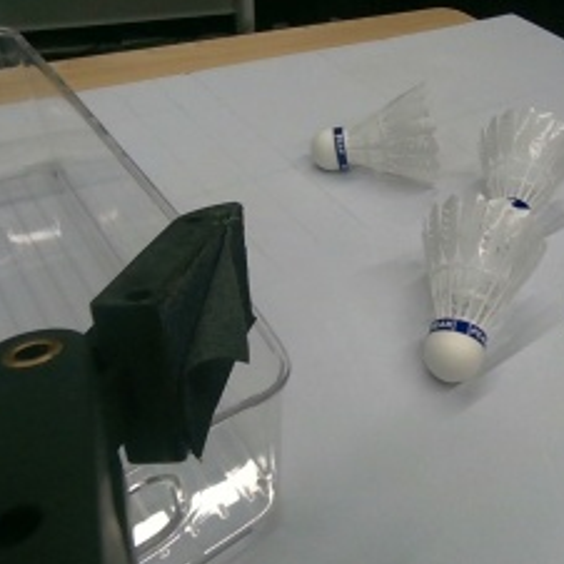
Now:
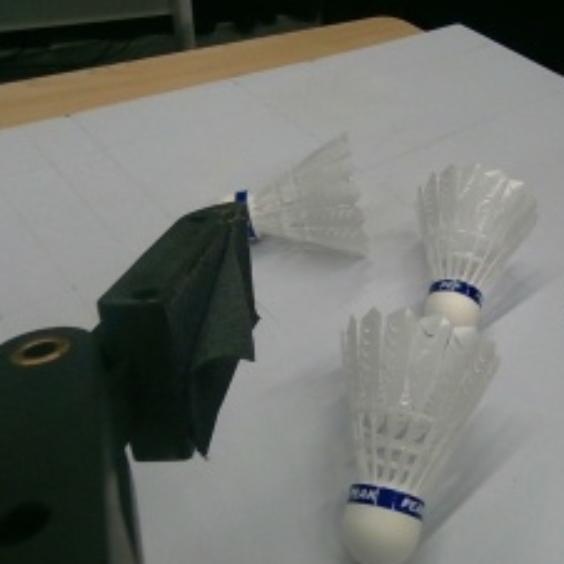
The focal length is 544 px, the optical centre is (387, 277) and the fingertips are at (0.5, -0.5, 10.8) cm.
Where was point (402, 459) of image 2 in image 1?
[472, 302]
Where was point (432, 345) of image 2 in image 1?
[499, 222]
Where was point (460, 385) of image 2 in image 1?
[517, 257]
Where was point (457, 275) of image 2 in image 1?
[512, 194]
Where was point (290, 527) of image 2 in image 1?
[383, 357]
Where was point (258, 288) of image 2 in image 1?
[351, 204]
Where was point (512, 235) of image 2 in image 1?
[559, 167]
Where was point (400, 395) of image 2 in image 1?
[472, 257]
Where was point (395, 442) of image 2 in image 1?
[467, 290]
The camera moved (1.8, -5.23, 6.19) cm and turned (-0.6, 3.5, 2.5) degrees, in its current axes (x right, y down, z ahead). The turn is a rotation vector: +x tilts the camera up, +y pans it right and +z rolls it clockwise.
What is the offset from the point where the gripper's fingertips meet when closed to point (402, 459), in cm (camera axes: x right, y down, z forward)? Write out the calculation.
Match in image 1: (472, 302)
Lens distortion: small
Without the rotation = (472, 302) rotated by (0.6, -3.5, -2.5) degrees = (439, 293)
Shift in y = 293 - 459 = -166 px
Pixels from centre = 293 - 277 = 16 px
Depth = (focal length · move down - pixels from centre · move ahead) / shift = (544 · (-5.23) - 16 · 6.19) / (-166) = (-2845.12 - 99.04) / (-166) = -2944.16 / (-166) = 17.7 cm
Right of the camera = (x - centre x) · depth / focal length = (402 - 387) · 17.7 / 544 = 0.5 cm
Down from the camera = (y - centre y) · depth / focal length = (459 - 277) · 17.7 / 544 = 5.9 cm
Offset = (right, down, depth) - fingertips = (0.5, 5.9, 17.7) - (0.5, -0.5, 10.8) = (0.0, 6.4, 6.9) cm
Would the fingertips close on that exact spot? no
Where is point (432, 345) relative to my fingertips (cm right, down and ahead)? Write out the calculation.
Match in image 1: (499, 222)
Lens distortion: small
Without the rotation = (499, 222) rotated by (0.6, -3.5, -2.5) degrees = (462, 213)
Shift in y = 213 - 345 = -132 px
Pixels from centre = 213 - 277 = -64 px
Depth = (focal length · move down - pixels from centre · move ahead) / shift = (544 · (-5.23) - (-64) · 6.19) / (-132) = (-2845.12 - (-396.16)) / (-132) = -2448.96 / (-132) = 18.6 cm
Right of the camera = (x - centre x) · depth / focal length = (432 - 387) · 18.6 / 544 = 1.5 cm
Down from the camera = (y - centre y) · depth / focal length = (345 - 277) · 18.6 / 544 = 2.3 cm
Offset = (right, down, depth) - fingertips = (1.5, 2.3, 18.6) - (0.5, -0.5, 10.8) = (1.0, 2.8, 7.8) cm
Would the fingertips close on that exact spot? no
